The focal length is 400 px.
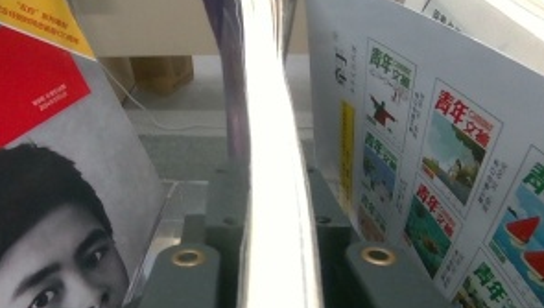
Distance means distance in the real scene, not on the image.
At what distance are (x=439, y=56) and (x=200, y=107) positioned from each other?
172.8 centimetres

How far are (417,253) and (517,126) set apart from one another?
2.75 inches

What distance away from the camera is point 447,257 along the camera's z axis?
0.440ft

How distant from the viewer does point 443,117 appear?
122mm

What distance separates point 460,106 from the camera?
0.114m

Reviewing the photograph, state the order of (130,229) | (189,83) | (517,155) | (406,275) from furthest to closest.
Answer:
(189,83) > (130,229) > (517,155) > (406,275)

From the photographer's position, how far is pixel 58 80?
0.668ft

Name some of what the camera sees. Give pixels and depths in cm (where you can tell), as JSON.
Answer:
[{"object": "white-backed magazine", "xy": [471, 194], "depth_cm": 11.8}, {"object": "thick page block", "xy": [277, 174]}]

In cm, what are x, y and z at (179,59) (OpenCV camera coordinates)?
(-43.5, -44.1, 185.9)

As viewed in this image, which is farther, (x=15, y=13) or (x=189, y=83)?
(x=189, y=83)

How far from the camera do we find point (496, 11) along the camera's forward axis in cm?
12.0

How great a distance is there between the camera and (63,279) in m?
0.200

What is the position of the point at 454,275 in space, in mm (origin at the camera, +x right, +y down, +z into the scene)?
(57, 38, 131)

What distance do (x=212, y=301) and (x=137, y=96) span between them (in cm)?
193.9

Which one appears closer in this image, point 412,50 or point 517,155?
point 517,155

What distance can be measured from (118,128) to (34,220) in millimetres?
72

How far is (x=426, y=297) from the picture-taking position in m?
0.063

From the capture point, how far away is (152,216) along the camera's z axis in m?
0.252
